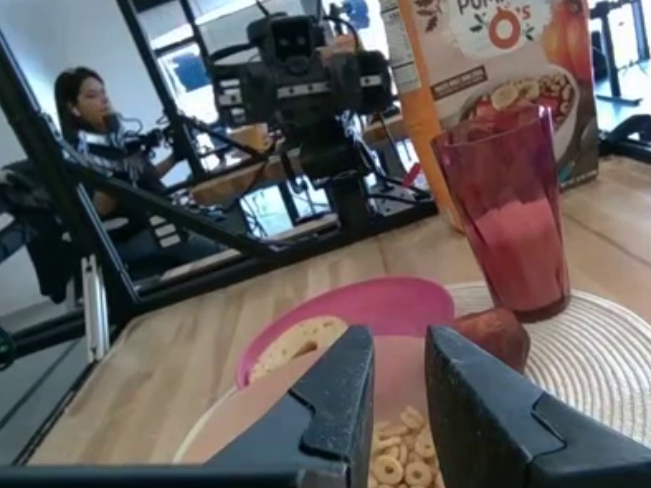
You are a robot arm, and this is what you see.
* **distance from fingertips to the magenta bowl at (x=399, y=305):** 0.409 m
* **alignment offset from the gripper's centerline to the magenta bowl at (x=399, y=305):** 0.015 m right, 0.164 m down
